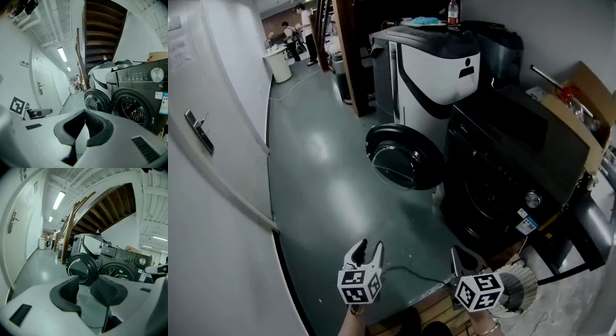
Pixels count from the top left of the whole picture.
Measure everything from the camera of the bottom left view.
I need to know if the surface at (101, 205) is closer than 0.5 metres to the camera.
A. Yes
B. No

B. No

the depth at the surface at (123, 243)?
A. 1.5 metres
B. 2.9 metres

A. 1.5 metres

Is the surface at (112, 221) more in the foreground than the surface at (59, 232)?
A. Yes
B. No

A. Yes

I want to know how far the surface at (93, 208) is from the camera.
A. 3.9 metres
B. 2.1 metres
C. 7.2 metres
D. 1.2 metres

D. 1.2 metres

